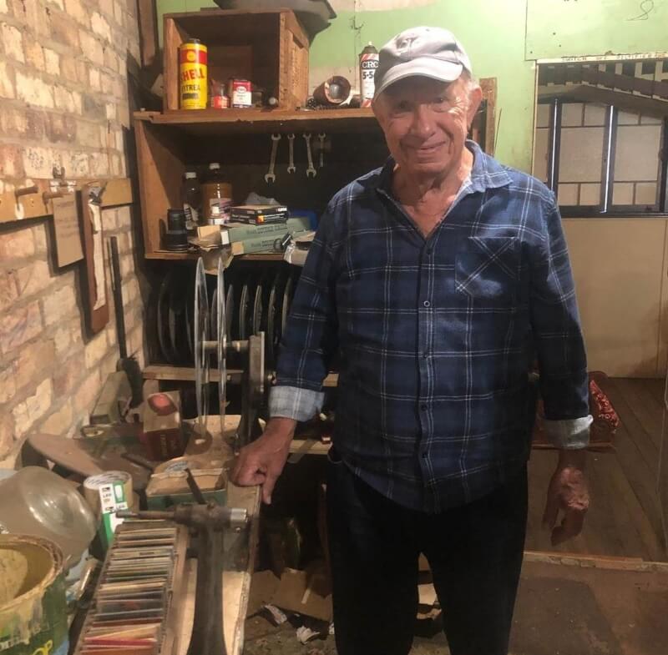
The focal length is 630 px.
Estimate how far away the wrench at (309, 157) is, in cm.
229.9
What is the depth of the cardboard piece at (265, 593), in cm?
224.4
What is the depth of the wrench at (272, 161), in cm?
234.4
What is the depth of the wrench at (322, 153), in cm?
227.9
